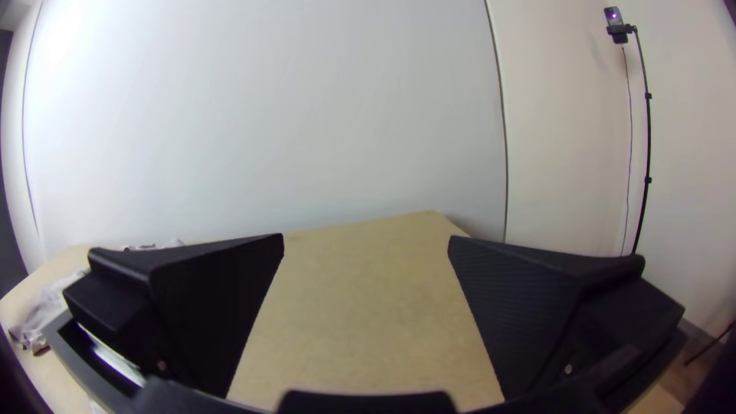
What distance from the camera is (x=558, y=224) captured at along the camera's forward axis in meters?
0.725

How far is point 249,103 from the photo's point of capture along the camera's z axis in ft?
1.709

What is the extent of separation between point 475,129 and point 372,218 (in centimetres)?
34.8

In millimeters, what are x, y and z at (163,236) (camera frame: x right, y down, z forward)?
(-528, 160, 522)

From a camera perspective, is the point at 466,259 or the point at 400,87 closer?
the point at 466,259

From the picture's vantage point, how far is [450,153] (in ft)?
2.080

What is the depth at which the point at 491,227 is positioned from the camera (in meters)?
0.701

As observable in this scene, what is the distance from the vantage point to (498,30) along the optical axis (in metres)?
0.585

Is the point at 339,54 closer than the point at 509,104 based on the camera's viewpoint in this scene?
Yes

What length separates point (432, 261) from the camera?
1.211ft

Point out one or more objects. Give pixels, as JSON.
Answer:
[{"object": "device stand", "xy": [648, 146]}]

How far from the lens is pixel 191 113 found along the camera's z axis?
496mm

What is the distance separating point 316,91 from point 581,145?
0.828m

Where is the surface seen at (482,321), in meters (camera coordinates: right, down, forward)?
(0.040, 0.051, 0.074)

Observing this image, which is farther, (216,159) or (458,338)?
(216,159)

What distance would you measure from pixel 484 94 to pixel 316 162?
0.466m

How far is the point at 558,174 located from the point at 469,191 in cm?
34.7

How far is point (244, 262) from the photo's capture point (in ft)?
0.244
